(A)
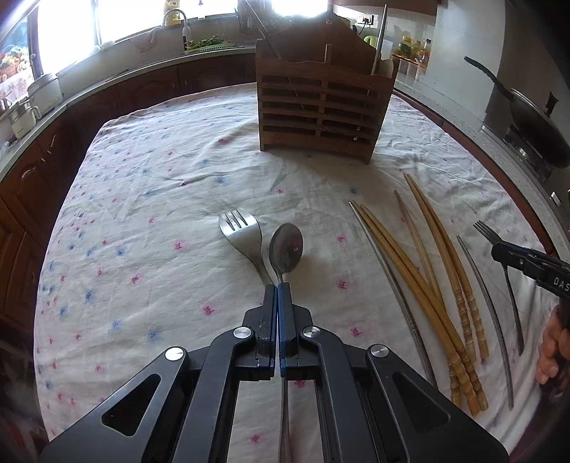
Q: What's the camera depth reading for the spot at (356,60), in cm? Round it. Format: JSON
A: {"result_cm": 19}
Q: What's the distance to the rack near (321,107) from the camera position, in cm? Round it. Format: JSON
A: {"result_cm": 21}
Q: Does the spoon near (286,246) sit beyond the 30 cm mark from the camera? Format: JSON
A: {"result": false}
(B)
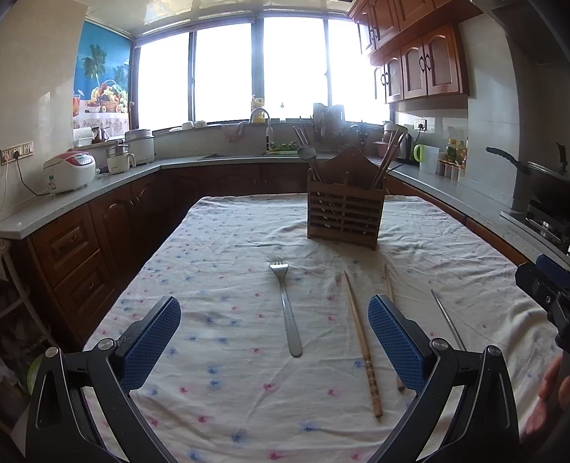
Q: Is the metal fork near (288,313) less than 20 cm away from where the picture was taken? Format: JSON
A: {"result": false}
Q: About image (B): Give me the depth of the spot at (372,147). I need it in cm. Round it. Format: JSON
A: {"result_cm": 173}
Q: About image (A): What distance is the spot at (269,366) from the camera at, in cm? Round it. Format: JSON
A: {"result_cm": 7}
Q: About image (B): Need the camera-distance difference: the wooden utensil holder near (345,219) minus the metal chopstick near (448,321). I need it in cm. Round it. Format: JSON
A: {"result_cm": 19}
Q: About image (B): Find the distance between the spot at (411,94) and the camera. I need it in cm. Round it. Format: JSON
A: {"result_cm": 111}
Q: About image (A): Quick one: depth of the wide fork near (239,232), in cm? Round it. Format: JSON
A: {"result_cm": 17}
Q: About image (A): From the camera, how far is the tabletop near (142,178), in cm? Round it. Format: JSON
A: {"result_cm": 22}
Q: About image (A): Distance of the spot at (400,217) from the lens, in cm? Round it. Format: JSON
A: {"result_cm": 20}
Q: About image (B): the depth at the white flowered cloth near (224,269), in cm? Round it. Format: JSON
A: {"result_cm": 35}
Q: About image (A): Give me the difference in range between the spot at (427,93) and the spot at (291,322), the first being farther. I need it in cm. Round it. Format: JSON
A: {"result_cm": 39}
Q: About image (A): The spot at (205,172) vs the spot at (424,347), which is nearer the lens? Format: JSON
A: {"result": "spot at (424,347)"}
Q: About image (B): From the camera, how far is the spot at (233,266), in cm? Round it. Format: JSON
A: {"result_cm": 36}
